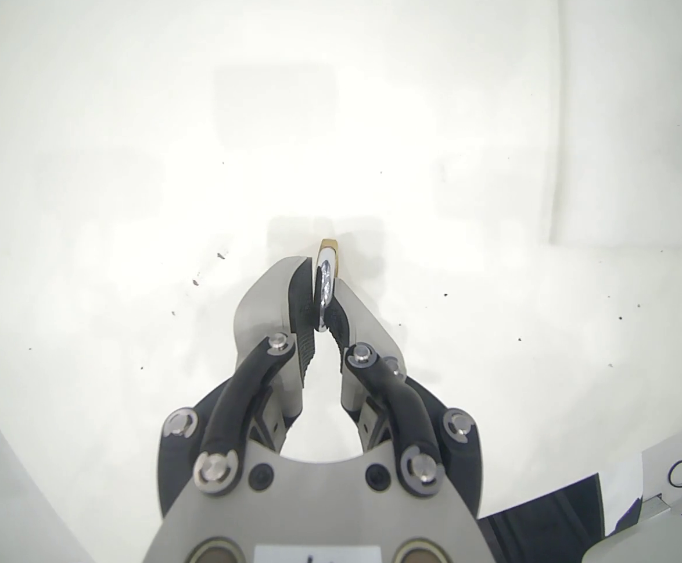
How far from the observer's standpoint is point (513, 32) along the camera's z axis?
0.150m

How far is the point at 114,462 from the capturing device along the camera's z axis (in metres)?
0.192

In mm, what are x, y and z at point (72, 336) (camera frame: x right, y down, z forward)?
(-185, 38, 172)

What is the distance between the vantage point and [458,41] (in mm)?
151

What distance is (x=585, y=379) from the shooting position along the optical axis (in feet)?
0.627

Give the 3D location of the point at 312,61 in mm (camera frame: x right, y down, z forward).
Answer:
(-16, -122, 150)

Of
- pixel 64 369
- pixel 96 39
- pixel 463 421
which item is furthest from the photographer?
pixel 64 369

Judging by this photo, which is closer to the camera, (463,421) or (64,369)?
(463,421)

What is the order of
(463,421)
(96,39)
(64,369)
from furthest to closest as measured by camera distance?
(64,369) → (96,39) → (463,421)

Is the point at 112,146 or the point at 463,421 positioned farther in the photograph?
the point at 112,146

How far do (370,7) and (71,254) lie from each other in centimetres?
23.3

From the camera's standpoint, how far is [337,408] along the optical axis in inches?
7.44

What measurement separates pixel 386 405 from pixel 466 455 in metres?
0.023

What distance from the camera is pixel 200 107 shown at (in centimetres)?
15.2

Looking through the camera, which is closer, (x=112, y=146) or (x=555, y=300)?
(x=112, y=146)

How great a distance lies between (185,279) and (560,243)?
23.5 centimetres

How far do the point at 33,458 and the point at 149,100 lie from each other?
289mm

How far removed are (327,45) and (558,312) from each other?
8.38 inches

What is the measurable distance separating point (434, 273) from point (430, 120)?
0.088 m

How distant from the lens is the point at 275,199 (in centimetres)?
16.2

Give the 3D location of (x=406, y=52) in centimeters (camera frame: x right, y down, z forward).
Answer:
(3.7, -12.6, 15.1)

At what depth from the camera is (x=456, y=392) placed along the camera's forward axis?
189mm

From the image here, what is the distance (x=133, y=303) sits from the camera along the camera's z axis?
170 mm
